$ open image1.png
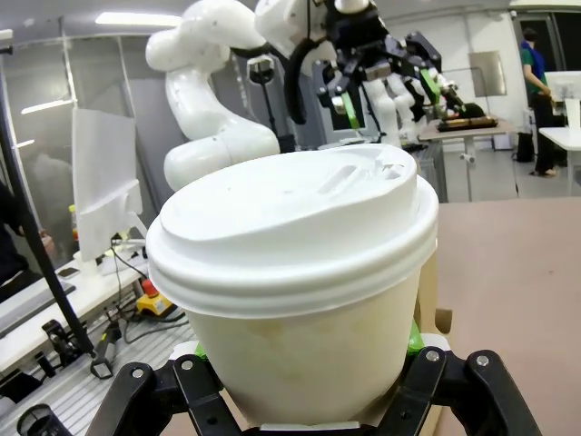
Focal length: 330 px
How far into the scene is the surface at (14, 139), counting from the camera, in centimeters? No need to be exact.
180
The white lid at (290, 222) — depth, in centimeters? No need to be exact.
7
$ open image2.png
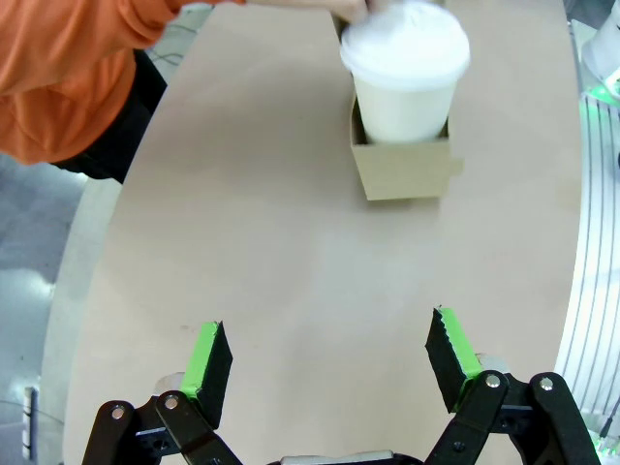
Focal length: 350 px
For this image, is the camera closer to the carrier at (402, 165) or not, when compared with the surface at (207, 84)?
Yes.
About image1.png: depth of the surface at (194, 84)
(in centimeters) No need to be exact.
70
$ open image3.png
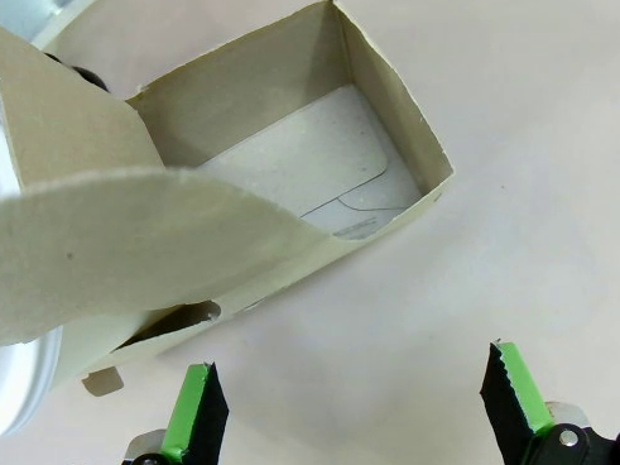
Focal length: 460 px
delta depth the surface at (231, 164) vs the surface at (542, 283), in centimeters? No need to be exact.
4
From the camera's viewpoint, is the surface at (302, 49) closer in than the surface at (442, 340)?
Yes.
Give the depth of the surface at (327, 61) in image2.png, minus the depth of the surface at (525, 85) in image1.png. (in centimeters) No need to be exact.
-392
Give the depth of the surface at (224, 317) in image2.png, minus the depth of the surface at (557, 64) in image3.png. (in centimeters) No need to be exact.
17
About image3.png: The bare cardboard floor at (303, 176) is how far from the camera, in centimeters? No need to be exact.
25
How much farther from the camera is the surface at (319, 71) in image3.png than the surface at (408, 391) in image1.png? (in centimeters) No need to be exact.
14
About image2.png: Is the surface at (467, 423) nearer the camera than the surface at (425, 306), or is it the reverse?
surface at (467, 423)
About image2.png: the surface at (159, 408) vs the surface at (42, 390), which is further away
surface at (42, 390)
